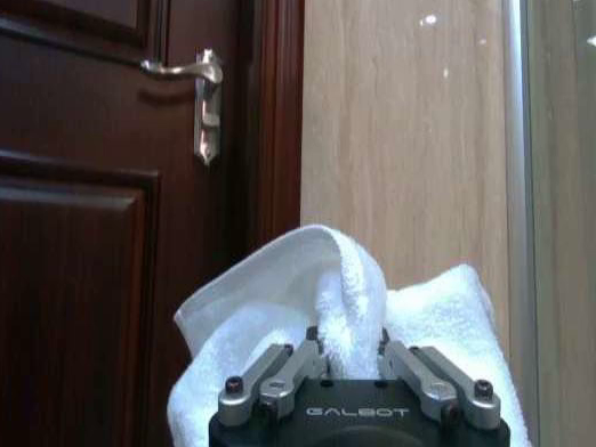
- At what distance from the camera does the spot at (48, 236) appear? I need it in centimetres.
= 53.4
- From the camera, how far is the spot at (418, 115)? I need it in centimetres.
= 67.6
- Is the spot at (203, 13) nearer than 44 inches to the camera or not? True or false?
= true
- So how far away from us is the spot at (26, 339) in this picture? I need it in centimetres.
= 51.9
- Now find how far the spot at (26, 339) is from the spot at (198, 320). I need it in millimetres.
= 385
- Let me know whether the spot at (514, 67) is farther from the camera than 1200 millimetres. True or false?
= false
